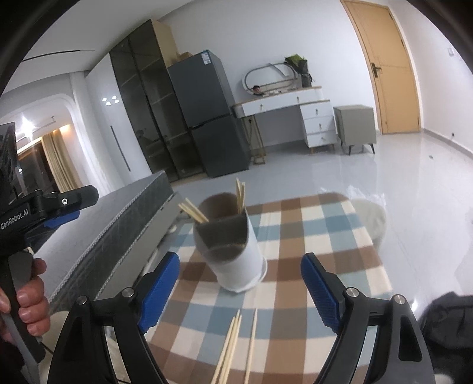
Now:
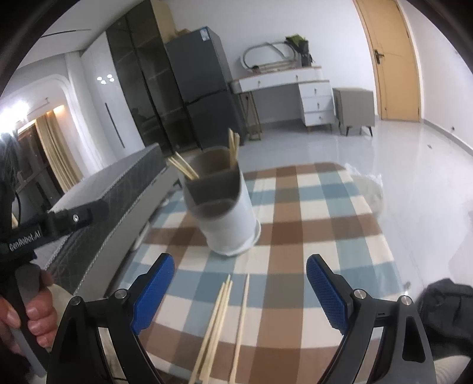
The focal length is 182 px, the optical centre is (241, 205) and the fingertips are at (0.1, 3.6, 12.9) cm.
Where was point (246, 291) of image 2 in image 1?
[254, 324]
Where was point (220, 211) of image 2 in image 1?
[229, 256]
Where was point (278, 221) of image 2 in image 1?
[283, 257]
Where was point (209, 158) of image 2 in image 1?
[217, 202]
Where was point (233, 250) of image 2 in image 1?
[242, 287]
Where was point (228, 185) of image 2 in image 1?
[236, 230]
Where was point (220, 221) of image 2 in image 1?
[230, 264]
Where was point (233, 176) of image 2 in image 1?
[241, 221]
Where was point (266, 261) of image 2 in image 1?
[273, 297]
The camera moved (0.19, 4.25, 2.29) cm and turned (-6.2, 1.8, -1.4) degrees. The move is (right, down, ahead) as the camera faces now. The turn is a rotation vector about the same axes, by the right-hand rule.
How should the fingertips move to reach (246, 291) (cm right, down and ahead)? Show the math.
In image 1: (254, 324)
Lens distortion: too large to triangulate
Estimated depth ~ 27.6 cm
Right of the camera ~ 0.8 cm
Down from the camera ~ 14.1 cm
Offset = (right, down, depth) - fingertips = (0.8, 14.1, 27.6) - (0.1, 3.6, 12.9) = (0.7, 10.5, 14.7) cm
Would closing now pinch that exact spot? no
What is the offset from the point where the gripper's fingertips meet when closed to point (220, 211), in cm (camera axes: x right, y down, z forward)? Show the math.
In image 1: (229, 256)
Lens distortion: small
Without the rotation = (229, 256) rotated by (6.2, -1.8, 1.4) degrees = (223, 235)
Shift in y = 235 - 211 = 24 px
Pixels from centre = 235 - 205 = 30 px
Depth = (focal length * move down - pixels from centre * move ahead) / shift = (182 * 4.25 - 30 * 2.29) / 24 = (773.5 - 68.7) / 24 = 704.8 / 24 = 29.4 cm
Right of the camera = (x - centre x) * depth / focal length = (220 - 241) * 29.4 / 182 = -3.4 cm
Down from the camera = (y - centre y) * depth / focal length = (211 - 205) * 29.4 / 182 = 1.0 cm
Offset = (right, down, depth) - fingertips = (-3.4, 1.0, 29.4) - (0.1, 3.6, 12.9) = (-3.5, -2.6, 16.5) cm
Would closing now pinch that exact spot? no
